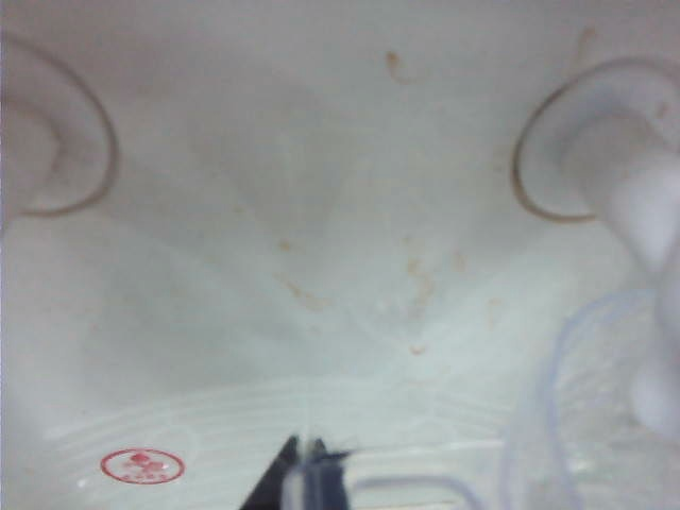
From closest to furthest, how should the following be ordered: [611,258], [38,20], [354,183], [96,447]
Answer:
[38,20] → [354,183] → [611,258] → [96,447]

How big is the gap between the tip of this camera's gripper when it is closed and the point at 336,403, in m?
0.05

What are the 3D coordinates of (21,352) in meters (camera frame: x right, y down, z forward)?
(-0.075, 0.022, 0.111)

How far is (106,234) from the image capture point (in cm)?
9.3

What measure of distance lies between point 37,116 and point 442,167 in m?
0.07

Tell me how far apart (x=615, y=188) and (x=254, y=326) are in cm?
8.1

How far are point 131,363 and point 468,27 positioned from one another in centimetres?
10.4

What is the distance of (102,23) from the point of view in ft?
0.23

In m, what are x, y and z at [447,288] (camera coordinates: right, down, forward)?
(0.023, 0.008, 0.114)

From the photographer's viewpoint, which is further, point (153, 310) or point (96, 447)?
point (96, 447)

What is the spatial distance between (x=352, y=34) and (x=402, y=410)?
0.367 feet

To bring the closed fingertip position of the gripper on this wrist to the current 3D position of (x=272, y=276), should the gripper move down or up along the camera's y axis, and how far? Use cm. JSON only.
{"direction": "up", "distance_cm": 3.3}

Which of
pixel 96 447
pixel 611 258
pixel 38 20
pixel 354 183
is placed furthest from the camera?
pixel 96 447

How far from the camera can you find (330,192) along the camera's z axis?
0.09m

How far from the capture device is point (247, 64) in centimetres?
7.6

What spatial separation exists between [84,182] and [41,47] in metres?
0.02

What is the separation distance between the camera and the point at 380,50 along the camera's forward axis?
77mm

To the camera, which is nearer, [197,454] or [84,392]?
[84,392]

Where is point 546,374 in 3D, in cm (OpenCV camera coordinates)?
(5.8, 3.5, 14.3)

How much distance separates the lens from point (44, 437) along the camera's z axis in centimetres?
13.3

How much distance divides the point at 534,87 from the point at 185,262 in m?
0.07

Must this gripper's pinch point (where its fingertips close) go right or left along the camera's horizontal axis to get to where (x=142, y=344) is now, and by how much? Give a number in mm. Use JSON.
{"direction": "left", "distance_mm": 39}

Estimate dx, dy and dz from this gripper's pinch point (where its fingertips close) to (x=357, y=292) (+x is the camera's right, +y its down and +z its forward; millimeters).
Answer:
(11, -29, 17)

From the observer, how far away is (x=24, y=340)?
10.9 cm

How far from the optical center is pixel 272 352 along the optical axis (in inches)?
4.80

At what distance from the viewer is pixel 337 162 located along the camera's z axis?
8.9 cm

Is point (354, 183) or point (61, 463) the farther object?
point (61, 463)
